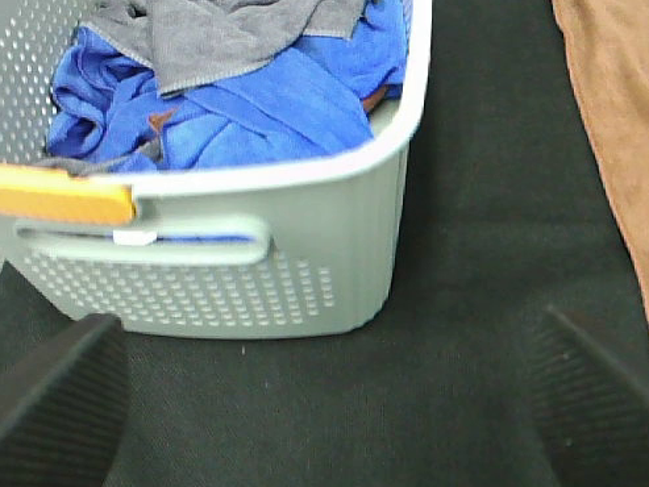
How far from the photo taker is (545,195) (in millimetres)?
466

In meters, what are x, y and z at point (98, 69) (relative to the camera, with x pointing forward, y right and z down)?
(0.487, -0.172, -0.132)

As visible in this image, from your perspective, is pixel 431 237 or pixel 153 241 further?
pixel 431 237

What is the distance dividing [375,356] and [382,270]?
0.069m

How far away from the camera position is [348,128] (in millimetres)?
443

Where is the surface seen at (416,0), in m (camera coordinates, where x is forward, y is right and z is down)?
(0.326, 0.048, -0.125)

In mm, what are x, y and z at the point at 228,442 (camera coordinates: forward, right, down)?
(398, -57, 117)

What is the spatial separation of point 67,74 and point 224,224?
0.256 m

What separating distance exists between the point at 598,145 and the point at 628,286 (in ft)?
0.383

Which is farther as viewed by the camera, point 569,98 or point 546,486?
point 569,98

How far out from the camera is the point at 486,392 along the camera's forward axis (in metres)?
0.399

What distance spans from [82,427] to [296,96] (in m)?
0.368

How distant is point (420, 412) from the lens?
39.6cm

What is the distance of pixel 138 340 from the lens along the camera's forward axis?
1.434 feet

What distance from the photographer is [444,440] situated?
387 millimetres

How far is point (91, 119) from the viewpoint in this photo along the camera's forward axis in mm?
465

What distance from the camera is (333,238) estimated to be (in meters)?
0.308

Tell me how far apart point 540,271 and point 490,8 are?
26.8 centimetres

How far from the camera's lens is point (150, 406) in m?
0.414

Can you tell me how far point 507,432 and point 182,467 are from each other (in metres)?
0.189
